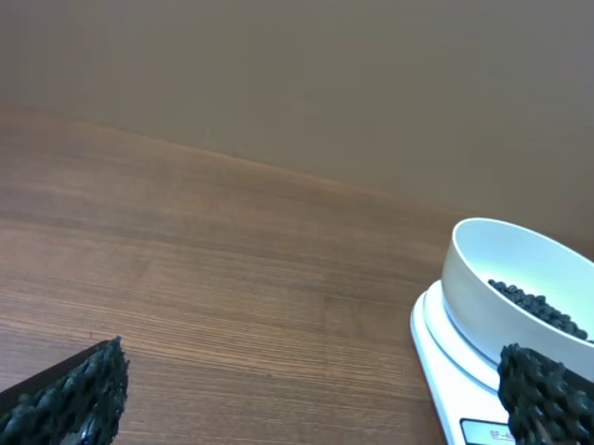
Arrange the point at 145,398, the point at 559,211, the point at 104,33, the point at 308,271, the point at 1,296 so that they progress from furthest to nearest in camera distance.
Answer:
1. the point at 559,211
2. the point at 104,33
3. the point at 308,271
4. the point at 1,296
5. the point at 145,398

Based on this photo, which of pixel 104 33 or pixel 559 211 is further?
pixel 559 211

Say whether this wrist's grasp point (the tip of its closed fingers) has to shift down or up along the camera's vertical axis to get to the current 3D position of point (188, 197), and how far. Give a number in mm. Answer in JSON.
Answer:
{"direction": "up", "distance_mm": 64}

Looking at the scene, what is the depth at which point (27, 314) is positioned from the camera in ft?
0.942

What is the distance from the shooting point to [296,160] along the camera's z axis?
0.614 metres

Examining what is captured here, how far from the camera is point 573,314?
34.6 cm

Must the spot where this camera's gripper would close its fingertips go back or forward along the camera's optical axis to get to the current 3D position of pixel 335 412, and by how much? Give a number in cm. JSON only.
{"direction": "forward", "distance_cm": 18.2}

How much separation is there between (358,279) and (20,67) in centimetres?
52.6

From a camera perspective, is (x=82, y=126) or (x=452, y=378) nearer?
(x=452, y=378)

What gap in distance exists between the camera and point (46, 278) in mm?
320

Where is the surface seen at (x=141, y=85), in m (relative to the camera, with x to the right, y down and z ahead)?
(-0.212, -0.188, 0.565)

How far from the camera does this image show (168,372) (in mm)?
274

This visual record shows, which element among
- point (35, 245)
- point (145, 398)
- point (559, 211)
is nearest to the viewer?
point (145, 398)

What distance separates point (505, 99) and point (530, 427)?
584 mm

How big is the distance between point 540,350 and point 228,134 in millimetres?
480

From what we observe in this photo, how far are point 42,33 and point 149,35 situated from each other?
0.134 m

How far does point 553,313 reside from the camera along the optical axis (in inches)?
13.36

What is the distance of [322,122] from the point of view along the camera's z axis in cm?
58.5

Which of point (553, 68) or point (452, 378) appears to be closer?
point (452, 378)

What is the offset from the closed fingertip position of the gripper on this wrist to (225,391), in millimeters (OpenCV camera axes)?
(-53, 79, 177)

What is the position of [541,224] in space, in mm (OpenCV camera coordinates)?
(423, 3, 664)

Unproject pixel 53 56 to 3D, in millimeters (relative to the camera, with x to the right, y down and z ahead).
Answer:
(-320, -220, 547)

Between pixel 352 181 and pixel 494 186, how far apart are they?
0.232m

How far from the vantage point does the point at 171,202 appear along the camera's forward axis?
1.512ft

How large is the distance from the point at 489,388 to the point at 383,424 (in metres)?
0.087

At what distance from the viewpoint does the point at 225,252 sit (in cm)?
40.3

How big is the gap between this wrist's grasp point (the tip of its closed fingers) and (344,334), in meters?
0.260
